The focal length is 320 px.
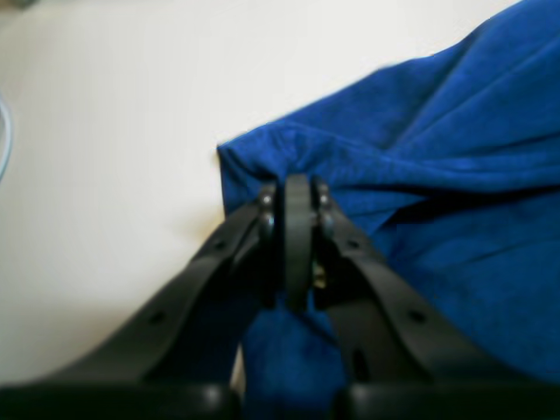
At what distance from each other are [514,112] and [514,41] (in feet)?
0.123

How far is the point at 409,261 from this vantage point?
6.35 inches

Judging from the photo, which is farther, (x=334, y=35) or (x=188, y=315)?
(x=334, y=35)

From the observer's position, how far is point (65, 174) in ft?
0.814

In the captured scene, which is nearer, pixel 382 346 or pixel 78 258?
pixel 382 346

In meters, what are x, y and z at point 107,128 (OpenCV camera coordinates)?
(-0.131, -0.062, 0.245)

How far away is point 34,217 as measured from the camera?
0.249 metres

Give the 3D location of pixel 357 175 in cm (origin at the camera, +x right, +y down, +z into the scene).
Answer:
(3.9, -1.7, 15.5)

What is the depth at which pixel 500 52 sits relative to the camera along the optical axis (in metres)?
0.153

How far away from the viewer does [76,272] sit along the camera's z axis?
0.750 ft

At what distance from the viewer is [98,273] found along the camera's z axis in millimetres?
224

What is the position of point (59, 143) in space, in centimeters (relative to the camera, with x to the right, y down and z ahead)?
(-17.3, -5.2, 25.5)

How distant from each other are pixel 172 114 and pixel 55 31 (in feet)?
0.507

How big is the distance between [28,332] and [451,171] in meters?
0.294

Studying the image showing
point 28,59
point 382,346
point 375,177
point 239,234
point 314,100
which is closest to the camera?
point 382,346

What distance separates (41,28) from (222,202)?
0.247 m

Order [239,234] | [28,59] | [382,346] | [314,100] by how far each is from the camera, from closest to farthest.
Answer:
[382,346]
[239,234]
[314,100]
[28,59]

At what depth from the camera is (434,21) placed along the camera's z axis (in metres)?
0.192

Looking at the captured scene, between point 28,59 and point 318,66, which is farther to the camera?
point 28,59

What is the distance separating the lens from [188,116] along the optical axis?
227mm

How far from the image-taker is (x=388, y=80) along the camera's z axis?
188mm

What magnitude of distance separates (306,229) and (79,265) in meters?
0.202

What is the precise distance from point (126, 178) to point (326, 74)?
157 mm
